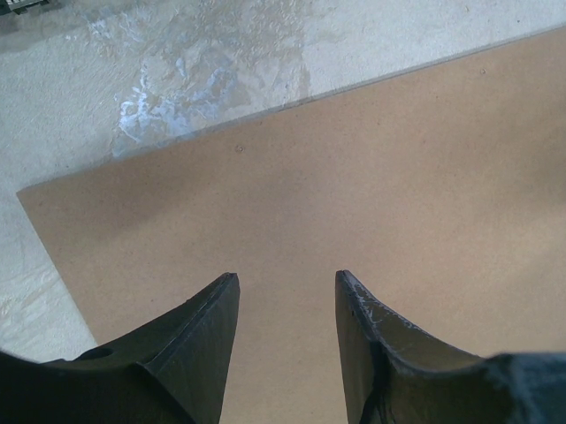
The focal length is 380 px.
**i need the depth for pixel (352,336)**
roughly 4.1 inches

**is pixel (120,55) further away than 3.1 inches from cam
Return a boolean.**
true

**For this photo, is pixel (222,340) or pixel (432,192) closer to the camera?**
pixel (222,340)

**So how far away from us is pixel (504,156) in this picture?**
roughly 11.0 inches

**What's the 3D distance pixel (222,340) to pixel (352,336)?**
roughly 1.5 inches

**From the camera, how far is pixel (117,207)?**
roughly 8.2 inches

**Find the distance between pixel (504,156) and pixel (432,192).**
roughly 2.7 inches

